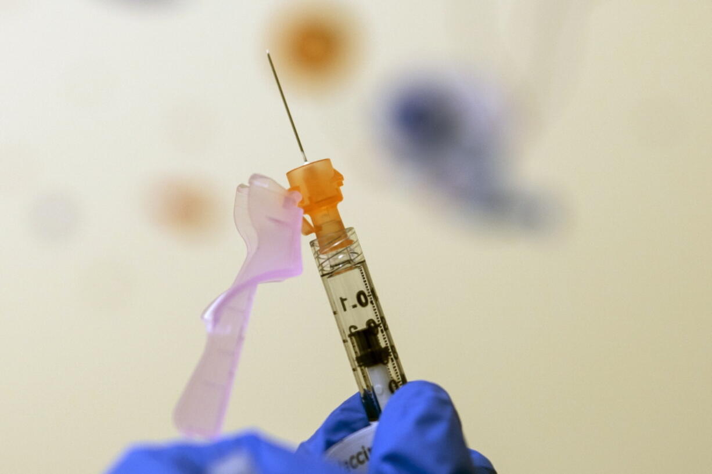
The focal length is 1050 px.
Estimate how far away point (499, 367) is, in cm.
27.9
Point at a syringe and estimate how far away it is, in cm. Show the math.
Position in the image: (346, 282)
Edge pixels: (267, 54), (378, 416)
Apparent span = √((378 - 267)² + (416 - 54)²) = 379 px
Physical span ≈ 7.0 cm
Distance = focal length · physical span / apparent span = 1050 · 7.0 / 379 = 19.4 cm
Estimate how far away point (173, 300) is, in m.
0.287
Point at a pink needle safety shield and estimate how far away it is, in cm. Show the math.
Position in the image: (235, 304)
Edge pixels: (192, 435), (282, 187)
Apparent span = √((282 - 192)² + (435 - 187)²) = 264 px
Physical span ≈ 4.3 cm
Distance = focal length · physical span / apparent span = 1050 · 4.3 / 264 = 17.1 cm
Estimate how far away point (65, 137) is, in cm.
28.9
